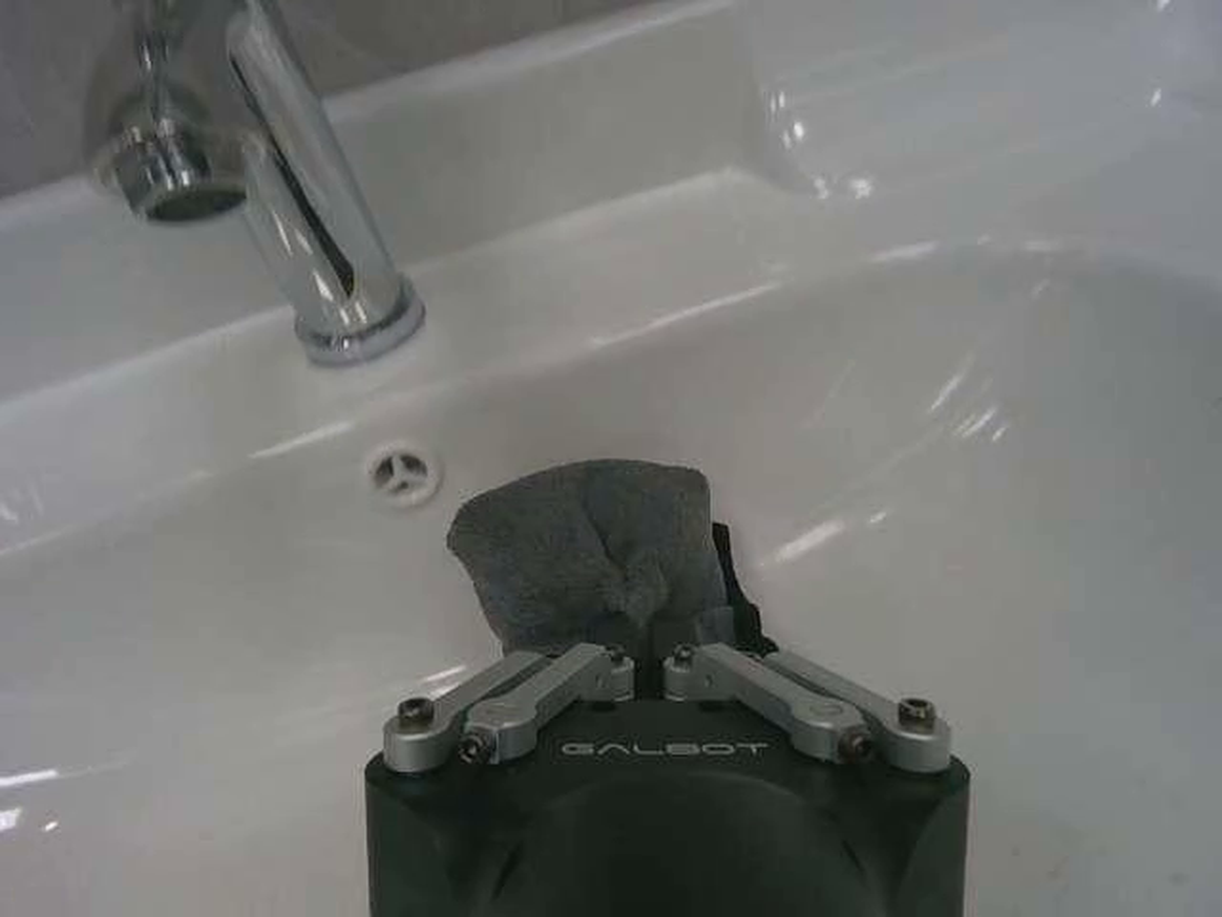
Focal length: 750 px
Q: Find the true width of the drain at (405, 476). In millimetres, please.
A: 24 millimetres
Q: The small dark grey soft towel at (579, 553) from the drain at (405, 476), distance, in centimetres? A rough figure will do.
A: 8 centimetres
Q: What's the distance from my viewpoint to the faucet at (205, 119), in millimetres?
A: 127 millimetres
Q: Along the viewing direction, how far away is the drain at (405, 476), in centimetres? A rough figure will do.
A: 26 centimetres
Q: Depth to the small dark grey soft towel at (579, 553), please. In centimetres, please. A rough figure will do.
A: 21 centimetres
